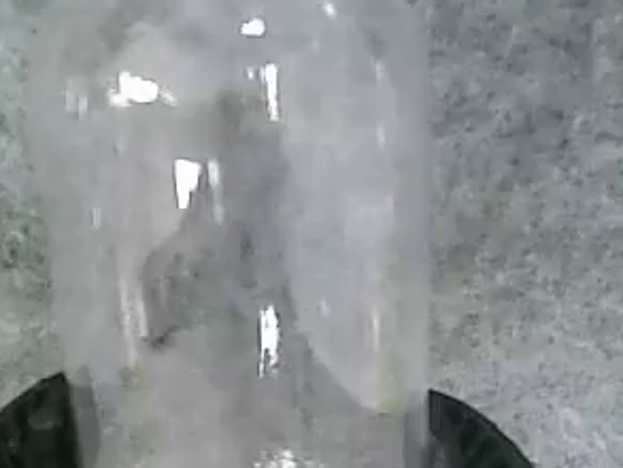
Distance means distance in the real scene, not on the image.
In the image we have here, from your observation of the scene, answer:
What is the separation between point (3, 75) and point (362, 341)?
58 millimetres

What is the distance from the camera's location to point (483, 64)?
0.431 ft

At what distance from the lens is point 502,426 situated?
0.148 metres

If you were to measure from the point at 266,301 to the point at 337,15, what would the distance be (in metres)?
0.036

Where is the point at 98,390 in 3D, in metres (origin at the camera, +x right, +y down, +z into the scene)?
(-0.028, 0.020, 0.123)

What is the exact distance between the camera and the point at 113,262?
119mm

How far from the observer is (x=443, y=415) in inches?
4.80

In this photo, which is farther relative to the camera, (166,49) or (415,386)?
(415,386)

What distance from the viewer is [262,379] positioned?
0.405 feet

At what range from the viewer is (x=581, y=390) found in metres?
0.148

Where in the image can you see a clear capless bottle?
(234, 237)

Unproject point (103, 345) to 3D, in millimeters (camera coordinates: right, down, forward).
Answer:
(-27, 14, 123)

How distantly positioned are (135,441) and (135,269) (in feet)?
0.075

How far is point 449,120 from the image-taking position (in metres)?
0.133

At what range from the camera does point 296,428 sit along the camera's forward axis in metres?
0.126

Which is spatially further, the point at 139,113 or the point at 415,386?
the point at 415,386
